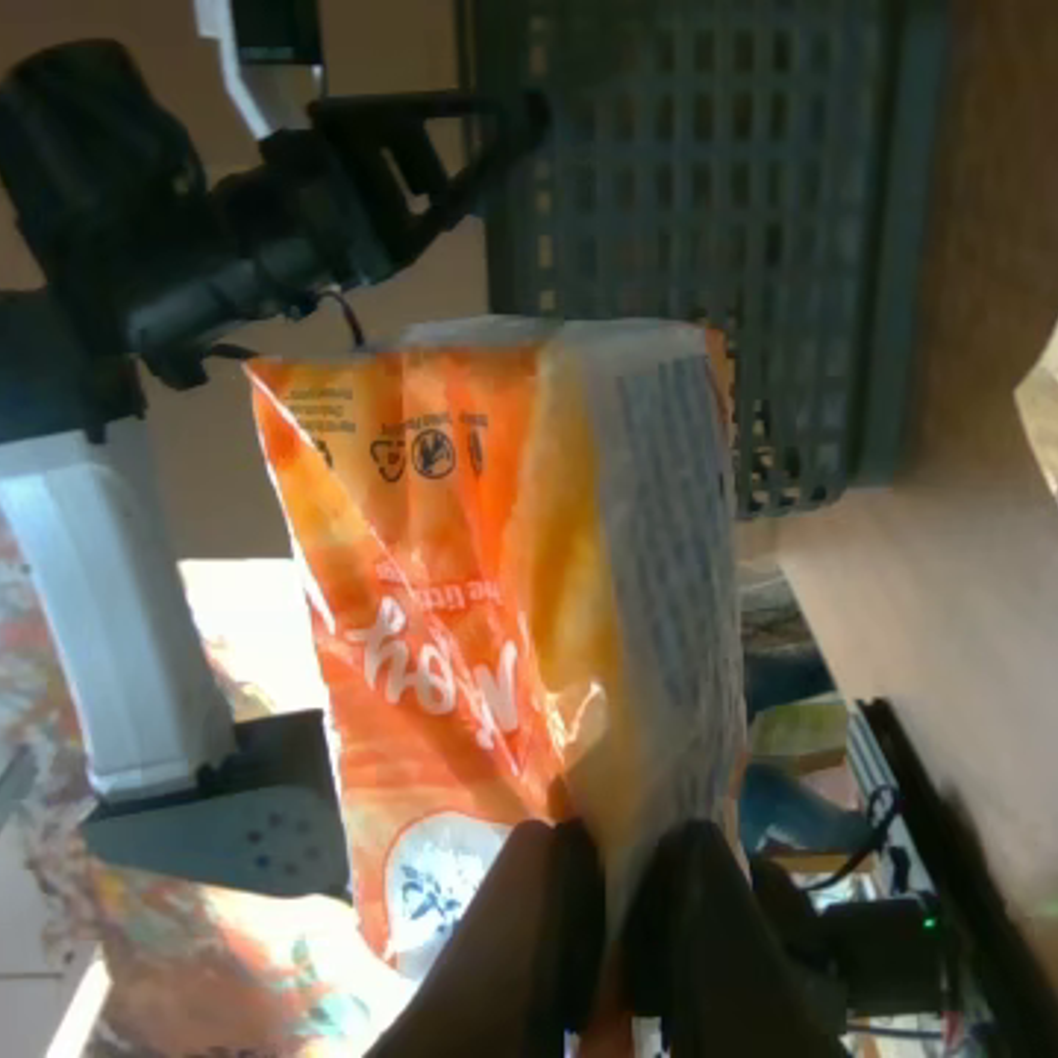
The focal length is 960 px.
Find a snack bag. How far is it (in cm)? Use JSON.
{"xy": [498, 456], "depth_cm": 9.3}
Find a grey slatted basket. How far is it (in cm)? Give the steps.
Pixel: (712, 204)
Edges: (489, 258), (918, 258)
Apparent size = 918 − 489 = 429 px
Physical size ≈ 27.0 cm
Depth = focal length × physical size / apparent size = 960 × 27.0 / 429 = 60.4 cm
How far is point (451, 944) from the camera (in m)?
0.068
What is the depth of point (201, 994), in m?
3.330
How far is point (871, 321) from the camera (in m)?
0.614
